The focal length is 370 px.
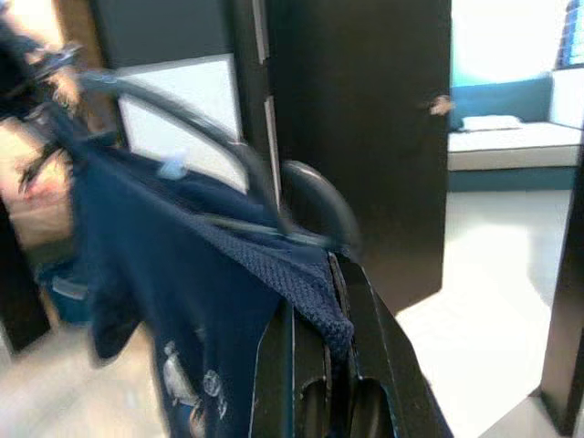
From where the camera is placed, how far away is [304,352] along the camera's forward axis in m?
0.067

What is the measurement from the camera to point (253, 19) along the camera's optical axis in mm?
915

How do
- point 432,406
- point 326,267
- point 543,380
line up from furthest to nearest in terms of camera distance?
point 543,380 → point 326,267 → point 432,406

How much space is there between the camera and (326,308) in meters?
0.073

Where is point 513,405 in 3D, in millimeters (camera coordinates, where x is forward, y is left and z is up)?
(973, -593, -514)

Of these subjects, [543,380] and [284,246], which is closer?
[284,246]

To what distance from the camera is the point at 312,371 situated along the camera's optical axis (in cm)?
6.4

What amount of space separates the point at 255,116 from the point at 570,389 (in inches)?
38.87

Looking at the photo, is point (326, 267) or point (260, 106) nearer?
point (326, 267)

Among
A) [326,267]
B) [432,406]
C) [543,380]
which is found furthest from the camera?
[543,380]

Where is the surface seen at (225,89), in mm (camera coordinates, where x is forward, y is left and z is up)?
(895, 157, 298)

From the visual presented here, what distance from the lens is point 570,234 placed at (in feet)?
2.808

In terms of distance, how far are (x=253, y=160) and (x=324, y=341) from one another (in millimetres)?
70

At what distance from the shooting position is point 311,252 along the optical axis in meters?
0.094

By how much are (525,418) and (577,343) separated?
256 mm

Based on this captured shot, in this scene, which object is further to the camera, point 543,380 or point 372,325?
point 543,380

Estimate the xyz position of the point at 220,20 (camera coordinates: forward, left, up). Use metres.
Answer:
(0.856, 0.163, 0.447)

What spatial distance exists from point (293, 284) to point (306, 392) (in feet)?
0.074

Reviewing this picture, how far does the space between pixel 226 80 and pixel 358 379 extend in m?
0.913

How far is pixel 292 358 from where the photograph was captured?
0.215 feet

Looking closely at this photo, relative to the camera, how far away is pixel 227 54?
2.878 ft

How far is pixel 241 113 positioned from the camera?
2.985 ft
